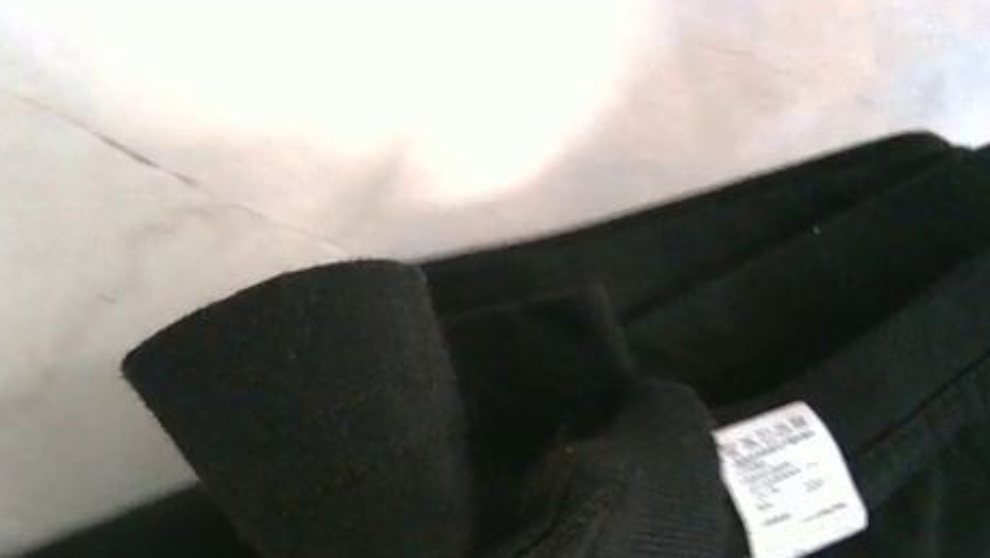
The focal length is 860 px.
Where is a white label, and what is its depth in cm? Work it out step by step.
Position in the image: (791, 485)
Opposite edges: (764, 412), (812, 552)
Size in pixels = √((812 - 764)² + (552 - 412)²) = 148 px
Actual size ≈ 2.8 cm
Distance from the camera = focal length · actual size / size in pixels = 860 · 2.8 / 148 = 16.3 cm
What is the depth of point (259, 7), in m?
0.167
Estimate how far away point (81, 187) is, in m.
0.144
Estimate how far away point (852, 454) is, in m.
0.164
